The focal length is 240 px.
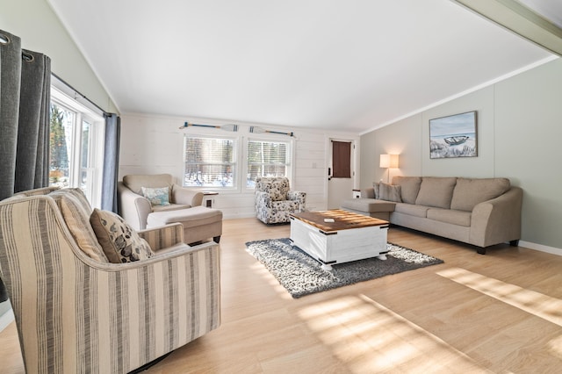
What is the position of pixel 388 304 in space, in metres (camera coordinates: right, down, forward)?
(0.82, 0.90, 1.84)

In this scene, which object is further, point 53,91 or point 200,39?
point 200,39

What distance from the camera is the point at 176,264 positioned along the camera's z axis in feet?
4.03

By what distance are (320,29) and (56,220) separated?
2730 mm

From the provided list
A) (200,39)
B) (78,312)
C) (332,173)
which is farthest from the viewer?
(332,173)

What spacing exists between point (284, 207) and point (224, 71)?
2.43 metres

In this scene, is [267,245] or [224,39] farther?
[267,245]

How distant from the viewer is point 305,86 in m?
3.73

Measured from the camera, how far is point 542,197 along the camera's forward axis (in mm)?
3201

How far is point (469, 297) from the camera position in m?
1.95

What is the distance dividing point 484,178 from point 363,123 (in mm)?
2564

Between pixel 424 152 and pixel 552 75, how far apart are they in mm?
1888

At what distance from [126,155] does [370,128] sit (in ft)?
17.3

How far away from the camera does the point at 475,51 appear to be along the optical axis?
3033mm

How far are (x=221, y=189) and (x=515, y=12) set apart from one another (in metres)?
4.69

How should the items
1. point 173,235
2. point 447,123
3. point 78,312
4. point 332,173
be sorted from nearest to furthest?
1. point 78,312
2. point 173,235
3. point 447,123
4. point 332,173

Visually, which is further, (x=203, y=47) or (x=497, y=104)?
(x=497, y=104)

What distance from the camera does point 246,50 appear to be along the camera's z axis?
2.80 metres

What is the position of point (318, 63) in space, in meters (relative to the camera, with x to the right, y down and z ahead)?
(0.49, -1.61, 3.15)

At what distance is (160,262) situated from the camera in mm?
1184

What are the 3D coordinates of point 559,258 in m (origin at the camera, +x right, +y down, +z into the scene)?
(3.36, 0.86, 2.91)

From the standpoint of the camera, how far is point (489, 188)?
3.40 metres

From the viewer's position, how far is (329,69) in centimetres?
330
